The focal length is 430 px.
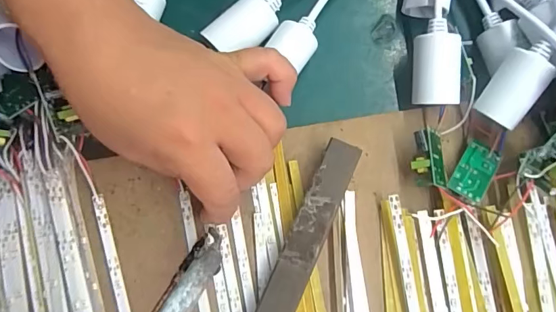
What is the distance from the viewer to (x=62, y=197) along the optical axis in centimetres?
24.8

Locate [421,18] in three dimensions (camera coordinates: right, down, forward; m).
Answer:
(0.099, -0.095, 0.285)

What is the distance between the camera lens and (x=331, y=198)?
0.240m

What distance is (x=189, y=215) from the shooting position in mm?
258

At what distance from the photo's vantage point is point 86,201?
25.1cm

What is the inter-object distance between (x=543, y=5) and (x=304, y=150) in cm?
16.5

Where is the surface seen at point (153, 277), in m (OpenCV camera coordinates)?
(-0.072, 0.070, 0.253)

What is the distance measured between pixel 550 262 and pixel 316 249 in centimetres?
13.2

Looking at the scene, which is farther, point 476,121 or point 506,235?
point 476,121

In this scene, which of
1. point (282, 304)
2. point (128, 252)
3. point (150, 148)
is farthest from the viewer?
point (128, 252)

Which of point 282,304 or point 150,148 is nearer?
point 150,148

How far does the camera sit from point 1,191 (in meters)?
0.263

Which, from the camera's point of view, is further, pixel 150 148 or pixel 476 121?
pixel 476 121

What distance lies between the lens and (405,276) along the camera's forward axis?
0.243m

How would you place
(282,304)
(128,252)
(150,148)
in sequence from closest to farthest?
(150,148) < (282,304) < (128,252)

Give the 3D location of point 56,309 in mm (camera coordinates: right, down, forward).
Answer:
(-121, 84, 244)

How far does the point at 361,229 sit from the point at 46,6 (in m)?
0.202

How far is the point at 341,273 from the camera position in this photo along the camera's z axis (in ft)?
0.829

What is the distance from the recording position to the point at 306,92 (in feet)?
0.919

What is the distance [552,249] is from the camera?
0.237 meters

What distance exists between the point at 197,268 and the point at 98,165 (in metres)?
0.099

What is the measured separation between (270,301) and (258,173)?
69mm

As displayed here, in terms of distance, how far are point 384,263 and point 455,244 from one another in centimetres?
4.3
